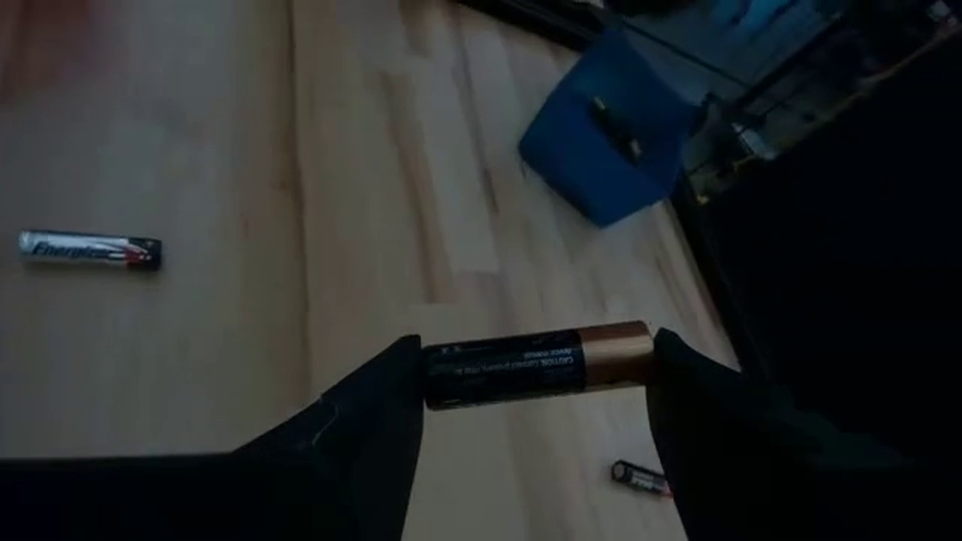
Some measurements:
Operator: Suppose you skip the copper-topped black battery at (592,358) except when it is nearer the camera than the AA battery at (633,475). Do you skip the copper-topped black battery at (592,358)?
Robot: no
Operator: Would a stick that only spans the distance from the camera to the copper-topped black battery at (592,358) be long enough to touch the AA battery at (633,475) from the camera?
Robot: no
